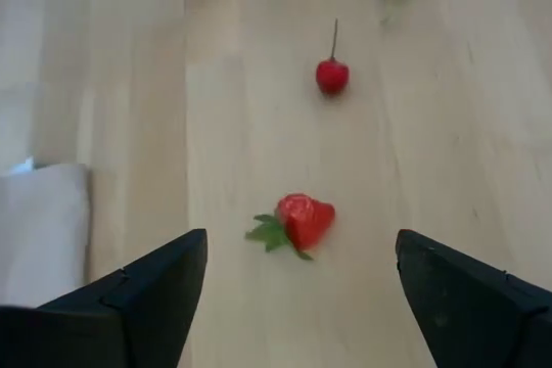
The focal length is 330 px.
<question>In the end effector's frame, what is the left/right and up/down move toward the thin stem in meters? A rough figure will do. Tell me briefly.</question>
<answer>0.04 m right and 0.09 m up should do it.</answer>
<question>Distance of the strawberry at pixel (296, 228) from the gripper fingertips in meters? A rough figure will do. Tell me briefly.</question>
<answer>Roughly 0.08 m.</answer>
<question>How far ahead of the fingertips, along the gripper's axis, is the thin stem in meters? A rough figure will do. Tell me briefly.</question>
<answer>0.18 m or so.</answer>
